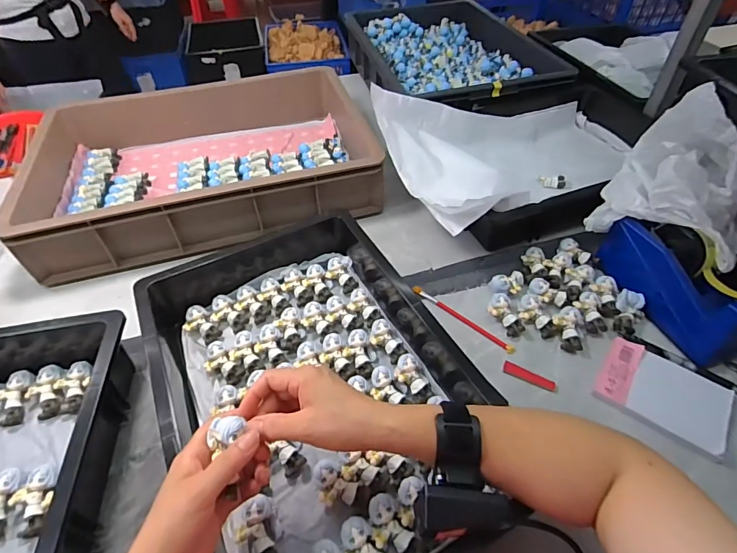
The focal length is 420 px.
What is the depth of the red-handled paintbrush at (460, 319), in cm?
61.1
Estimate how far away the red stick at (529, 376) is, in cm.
54.3
